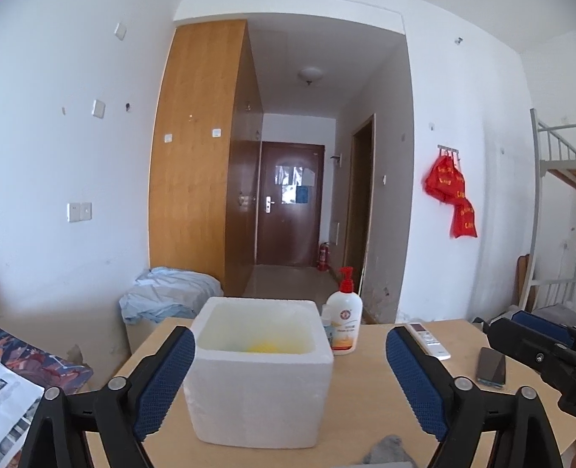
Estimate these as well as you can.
Which one is closer to the lens, the spot at <230, 88> or the spot at <379, 305>, in this image?
It looks like the spot at <230, 88> is nearer.
Which one is closer to the lens, the spot at <466, 211> or the spot at <244, 222>, in this image?
It looks like the spot at <466, 211> is nearer.
Which one is closer to the lens, the spot at <359, 345> or the spot at <500, 309>, in this image?
It looks like the spot at <359, 345> is nearer.
